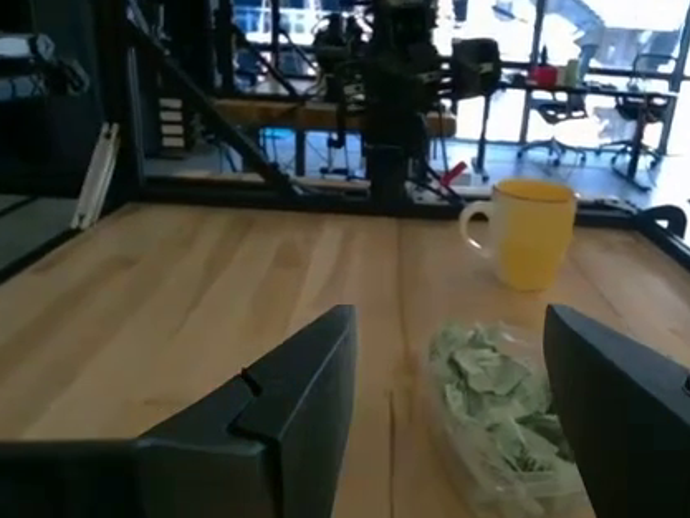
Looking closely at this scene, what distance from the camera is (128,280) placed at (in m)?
0.55

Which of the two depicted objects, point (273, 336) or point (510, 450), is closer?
point (510, 450)

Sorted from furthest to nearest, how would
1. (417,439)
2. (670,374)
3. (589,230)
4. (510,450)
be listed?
(589,230) → (417,439) → (510,450) → (670,374)

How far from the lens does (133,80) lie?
0.72m

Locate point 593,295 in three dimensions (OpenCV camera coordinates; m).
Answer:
(0.260, 0.038, 0.539)

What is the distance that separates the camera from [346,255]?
0.62m

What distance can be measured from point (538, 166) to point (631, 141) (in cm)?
88.1

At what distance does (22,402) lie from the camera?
0.38 meters

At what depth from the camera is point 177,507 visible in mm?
39

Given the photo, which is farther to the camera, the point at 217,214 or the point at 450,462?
the point at 217,214

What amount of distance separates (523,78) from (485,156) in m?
0.69

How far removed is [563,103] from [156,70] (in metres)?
4.27

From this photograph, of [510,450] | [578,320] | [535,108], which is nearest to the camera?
[578,320]

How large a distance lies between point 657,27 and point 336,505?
507.2 centimetres

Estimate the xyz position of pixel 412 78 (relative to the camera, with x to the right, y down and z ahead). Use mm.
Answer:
(71, -186, 546)

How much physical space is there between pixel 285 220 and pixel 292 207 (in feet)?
0.13

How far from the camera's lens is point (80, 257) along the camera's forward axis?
0.61m

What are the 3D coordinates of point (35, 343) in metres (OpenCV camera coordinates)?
(-0.233, 0.064, 0.442)

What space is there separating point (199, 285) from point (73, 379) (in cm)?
16.3

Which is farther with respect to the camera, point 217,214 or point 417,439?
point 217,214

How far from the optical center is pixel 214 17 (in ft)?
6.99

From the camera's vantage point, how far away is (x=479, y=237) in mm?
640

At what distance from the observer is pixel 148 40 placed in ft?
2.30
